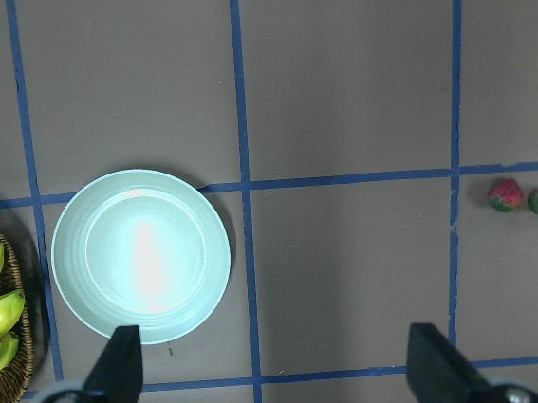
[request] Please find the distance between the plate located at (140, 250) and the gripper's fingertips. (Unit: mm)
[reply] I'd put it at 370 millimeters.
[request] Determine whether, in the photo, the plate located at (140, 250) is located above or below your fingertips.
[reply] The plate located at (140, 250) appears above the fingertips in the photo.
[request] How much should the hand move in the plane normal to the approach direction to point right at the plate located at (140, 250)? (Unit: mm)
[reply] It's 135 millimeters left and 61 millimeters down in the gripper's frame.
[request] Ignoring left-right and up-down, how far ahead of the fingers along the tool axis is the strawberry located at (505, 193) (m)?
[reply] 0.339 meters or so.
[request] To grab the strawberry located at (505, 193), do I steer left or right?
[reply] I'd say right.
